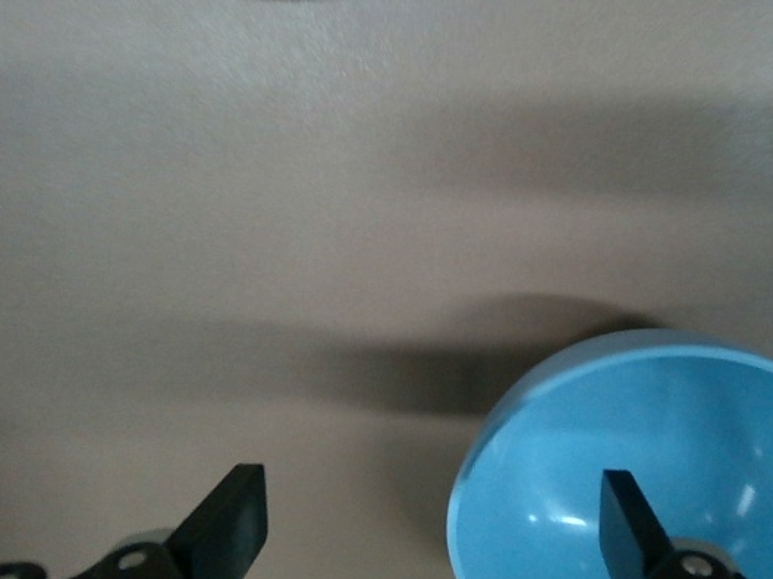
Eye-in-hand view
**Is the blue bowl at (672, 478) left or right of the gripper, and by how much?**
Maybe 8.7 cm right.

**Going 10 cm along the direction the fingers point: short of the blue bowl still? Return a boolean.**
false

